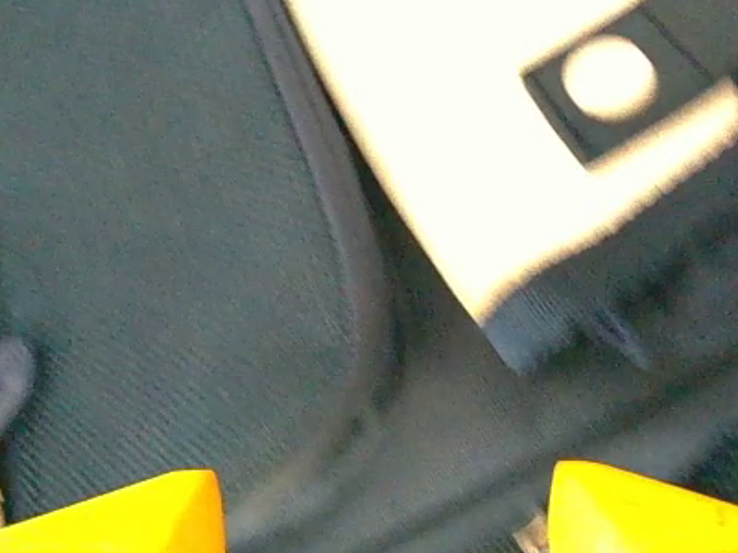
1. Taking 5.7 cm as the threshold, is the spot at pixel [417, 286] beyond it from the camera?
Yes
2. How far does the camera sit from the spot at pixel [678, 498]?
8.0 cm
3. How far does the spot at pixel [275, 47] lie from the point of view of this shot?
15.7 cm
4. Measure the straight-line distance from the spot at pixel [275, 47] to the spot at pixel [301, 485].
9.3 cm
